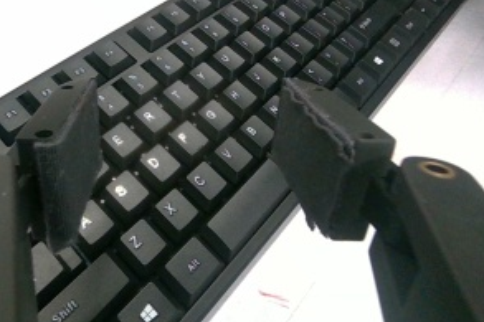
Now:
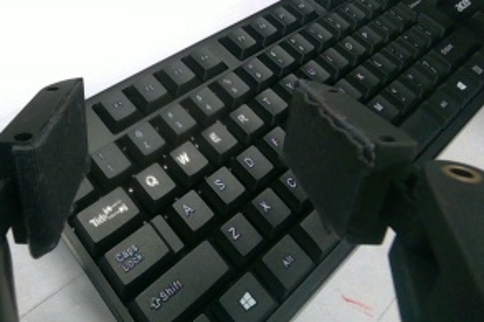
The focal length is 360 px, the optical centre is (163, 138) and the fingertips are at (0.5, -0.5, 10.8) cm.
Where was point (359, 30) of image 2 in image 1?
[276, 10]
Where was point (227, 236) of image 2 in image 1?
[127, 247]
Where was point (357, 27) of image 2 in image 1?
[275, 7]
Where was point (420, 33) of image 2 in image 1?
[339, 9]
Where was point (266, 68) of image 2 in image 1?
[176, 59]
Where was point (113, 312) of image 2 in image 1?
out of view
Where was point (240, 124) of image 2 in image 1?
[146, 123]
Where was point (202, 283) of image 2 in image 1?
[98, 301]
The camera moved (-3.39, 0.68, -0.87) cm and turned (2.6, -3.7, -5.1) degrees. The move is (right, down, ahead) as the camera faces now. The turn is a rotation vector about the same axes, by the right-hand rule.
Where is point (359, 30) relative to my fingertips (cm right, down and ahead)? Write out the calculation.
Match in image 1: (276, 10)
Lens distortion: small
With the camera's turn undone = (276, 10) rotated by (-2.6, 3.7, 5.1) degrees = (311, 37)
Parallax in x = 311 - 359 = -48 px
Pixels from centre = 311 - 163 = 148 px
Depth = (focal length * move right - pixels from centre * move ahead) / parallax = (360 * (-3.39) - 148 * (-0.87)) / (-48) = (-1220.4 - (-128.76)) / (-48) = -1091.64 / (-48) = 22.7 cm
Right of the camera = (x - centre x) * depth / focal length = (359 - 163) * 22.7 / 360 = 12.4 cm
Down from the camera = (y - centre y) * depth / focal length = (30 - 138) * 22.7 / 360 = -6.8 cm
Offset = (right, down, depth) - fingertips = (12.4, -6.8, 22.7) - (0.5, -0.5, 10.8) = (11.9, -6.3, 11.9) cm
Would closing now pinch that exact spot? no
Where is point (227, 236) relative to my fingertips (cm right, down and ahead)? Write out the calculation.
Match in image 1: (127, 247)
Lens distortion: small
With the camera's turn undone = (127, 247) rotated by (-2.6, 3.7, 5.1) degrees = (140, 262)
Parallax in x = 140 - 227 = -87 px
Pixels from centre = 140 - 163 = -23 px
Depth = (focal length * move right - pixels from centre * move ahead) / parallax = (360 * (-3.39) - (-23) * (-0.87)) / (-87) = (-1220.4 - 20.01) / (-87) = -1240.41 / (-87) = 14.3 cm
Right of the camera = (x - centre x) * depth / focal length = (227 - 163) * 14.3 / 360 = 2.5 cm
Down from the camera = (y - centre y) * depth / focal length = (236 - 138) * 14.3 / 360 = 3.9 cm
Offset = (right, down, depth) - fingertips = (2.5, 3.9, 14.3) - (0.5, -0.5, 10.8) = (2.0, 4.4, 3.5) cm
Would closing now pinch that exact spot? no
